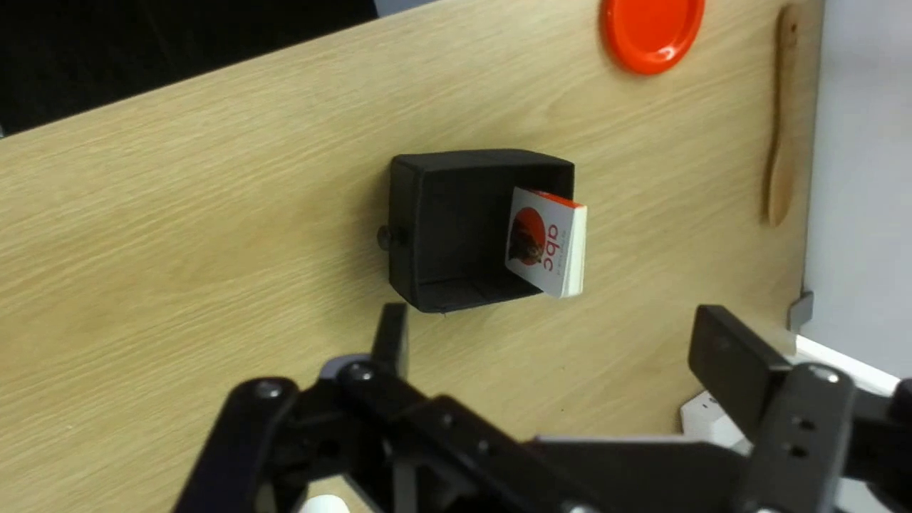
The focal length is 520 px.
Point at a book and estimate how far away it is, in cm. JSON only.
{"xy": [545, 242], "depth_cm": 51.8}
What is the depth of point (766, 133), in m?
0.712
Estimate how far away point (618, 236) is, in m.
0.656
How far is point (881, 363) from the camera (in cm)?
84.6
